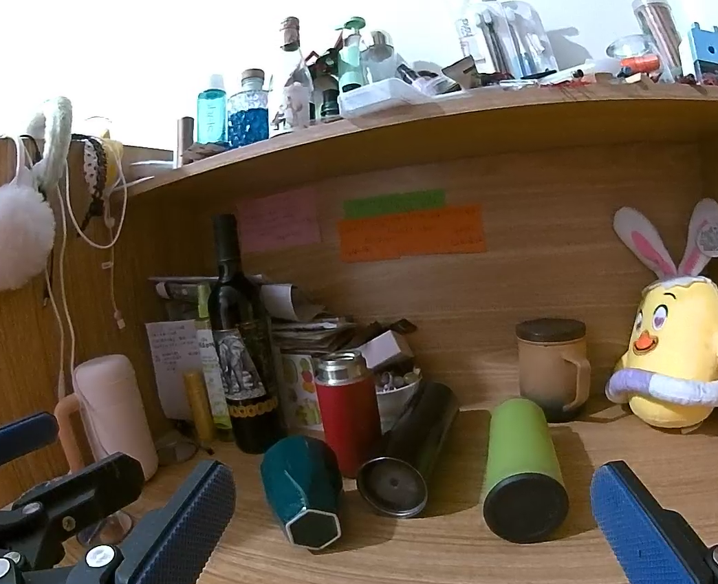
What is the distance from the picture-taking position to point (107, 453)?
0.406m

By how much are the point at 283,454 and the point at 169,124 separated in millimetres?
705

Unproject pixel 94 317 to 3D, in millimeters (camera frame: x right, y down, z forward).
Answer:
(-355, 22, 488)

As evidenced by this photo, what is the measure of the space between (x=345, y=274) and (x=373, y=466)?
34.8 centimetres

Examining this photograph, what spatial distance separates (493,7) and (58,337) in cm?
69.1

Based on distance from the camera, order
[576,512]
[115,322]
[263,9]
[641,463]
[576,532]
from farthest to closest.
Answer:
1. [263,9]
2. [115,322]
3. [641,463]
4. [576,512]
5. [576,532]

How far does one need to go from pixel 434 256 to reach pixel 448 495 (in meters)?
0.331

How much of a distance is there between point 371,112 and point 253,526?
1.293ft

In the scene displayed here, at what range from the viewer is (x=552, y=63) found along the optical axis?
1.496ft

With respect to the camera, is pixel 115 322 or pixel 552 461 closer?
pixel 552 461

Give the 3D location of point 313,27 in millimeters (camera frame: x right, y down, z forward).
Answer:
(-89, -450, 616)

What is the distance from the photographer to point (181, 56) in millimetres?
722

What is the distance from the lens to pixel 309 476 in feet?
1.043

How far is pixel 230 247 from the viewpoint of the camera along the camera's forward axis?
499mm

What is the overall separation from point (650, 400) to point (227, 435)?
1.765 feet

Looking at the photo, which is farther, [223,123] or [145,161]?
[223,123]

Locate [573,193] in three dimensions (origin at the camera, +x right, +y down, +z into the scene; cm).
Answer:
(27.8, -13.8, 50.1)

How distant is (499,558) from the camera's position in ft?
0.840

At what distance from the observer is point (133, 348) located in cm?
54.7

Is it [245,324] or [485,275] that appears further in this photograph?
[485,275]

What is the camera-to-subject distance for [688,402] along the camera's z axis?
1.018 feet

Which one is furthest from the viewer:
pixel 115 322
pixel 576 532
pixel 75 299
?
pixel 115 322

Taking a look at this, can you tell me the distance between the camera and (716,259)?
0.399 meters
